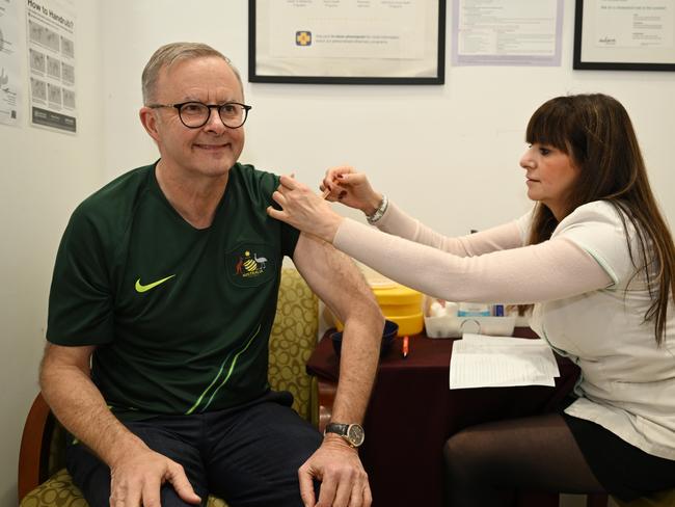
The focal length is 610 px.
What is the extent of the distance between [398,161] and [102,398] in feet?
4.32

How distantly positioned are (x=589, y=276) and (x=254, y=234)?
0.78 m

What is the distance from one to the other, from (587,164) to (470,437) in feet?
2.42

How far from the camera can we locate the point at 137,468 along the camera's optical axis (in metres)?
1.17

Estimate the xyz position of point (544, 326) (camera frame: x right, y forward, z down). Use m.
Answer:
(0.54, 1.58, 0.19)

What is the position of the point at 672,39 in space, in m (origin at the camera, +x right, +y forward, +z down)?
(1.19, 2.16, -0.76)

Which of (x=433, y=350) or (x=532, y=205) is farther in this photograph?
(x=532, y=205)

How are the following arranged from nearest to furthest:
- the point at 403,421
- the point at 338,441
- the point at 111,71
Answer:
the point at 338,441 < the point at 403,421 < the point at 111,71

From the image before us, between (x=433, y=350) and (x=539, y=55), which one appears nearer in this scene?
(x=433, y=350)

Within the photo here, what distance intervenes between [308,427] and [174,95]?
84 centimetres

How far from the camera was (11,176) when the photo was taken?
1594 millimetres

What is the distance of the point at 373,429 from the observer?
1692 millimetres

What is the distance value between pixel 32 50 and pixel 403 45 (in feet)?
3.86

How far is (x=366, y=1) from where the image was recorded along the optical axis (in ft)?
6.89

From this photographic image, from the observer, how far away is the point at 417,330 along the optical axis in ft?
6.53

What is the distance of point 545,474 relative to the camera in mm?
1436

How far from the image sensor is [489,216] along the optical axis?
7.37ft

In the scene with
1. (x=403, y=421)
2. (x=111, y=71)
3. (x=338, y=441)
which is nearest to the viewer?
(x=338, y=441)

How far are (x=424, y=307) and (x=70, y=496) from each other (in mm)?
1180

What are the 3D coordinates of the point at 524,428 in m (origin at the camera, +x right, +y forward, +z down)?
(0.46, 1.48, 0.43)

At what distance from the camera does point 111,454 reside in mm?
1221

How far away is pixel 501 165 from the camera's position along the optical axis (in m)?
2.22

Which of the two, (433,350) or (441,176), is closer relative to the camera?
(433,350)
